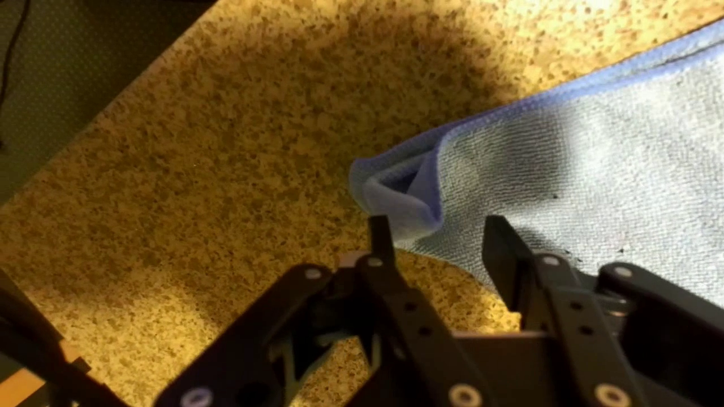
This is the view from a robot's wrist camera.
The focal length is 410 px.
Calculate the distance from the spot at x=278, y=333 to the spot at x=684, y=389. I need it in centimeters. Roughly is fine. About 10 centimeters.
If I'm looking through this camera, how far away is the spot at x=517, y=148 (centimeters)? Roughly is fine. About 19 centimeters.
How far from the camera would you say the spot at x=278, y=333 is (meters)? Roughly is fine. About 0.09 meters.
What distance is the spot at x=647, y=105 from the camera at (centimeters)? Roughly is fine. About 16 centimeters.
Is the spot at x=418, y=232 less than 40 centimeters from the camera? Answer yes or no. Yes.
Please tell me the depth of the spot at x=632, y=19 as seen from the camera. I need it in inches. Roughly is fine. About 7 inches.
